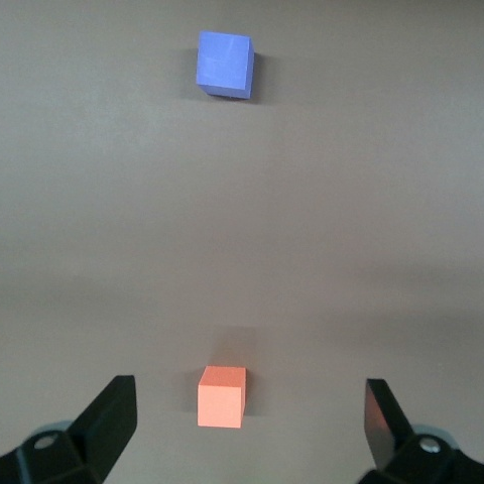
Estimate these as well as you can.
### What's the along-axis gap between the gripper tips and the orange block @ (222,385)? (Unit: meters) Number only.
0.352

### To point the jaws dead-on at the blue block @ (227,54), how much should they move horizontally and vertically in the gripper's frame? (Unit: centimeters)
left: 4.7, up: 24.3

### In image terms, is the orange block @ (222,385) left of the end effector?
yes

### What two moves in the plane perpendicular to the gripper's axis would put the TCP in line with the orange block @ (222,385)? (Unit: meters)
left: 0.065, down: 0.177

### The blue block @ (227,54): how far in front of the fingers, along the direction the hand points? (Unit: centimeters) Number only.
31.7

